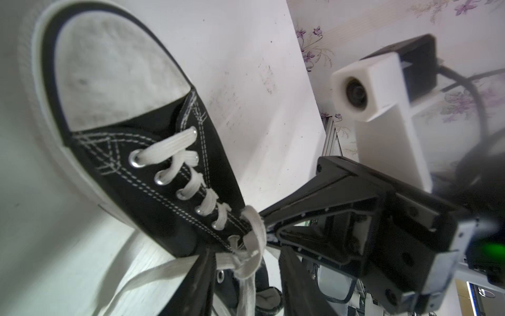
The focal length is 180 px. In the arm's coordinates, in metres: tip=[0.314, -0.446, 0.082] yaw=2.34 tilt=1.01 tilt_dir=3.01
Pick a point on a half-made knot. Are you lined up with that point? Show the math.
Half-made knot: pixel (252, 246)
Spot straight below the gripper: (200, 237)
Offset right in the picture ≈ 0.023 m
Offset up in the picture ≈ -0.006 m
Picture right, in the arm's axes = (cos(yaw), sin(yaw)) = (cos(2.34), sin(2.34)) = (-0.696, 0.718)
Picture up, in the arm's axes = (-sin(yaw), cos(yaw)) = (-0.718, -0.696)
Move = offset right · picture right + offset up · picture up = 0.023 · (-0.696, 0.718) + (-0.006) · (-0.718, -0.696) = (-0.012, 0.021) m
Goal = tip + move = (0.314, -0.446) + (-0.012, 0.021) = (0.302, -0.425) m
Length of the move = √((-0.012)² + 0.021²) = 0.024 m
Lined up (within 0.02 m)? 0.024 ≥ 0.02, so no
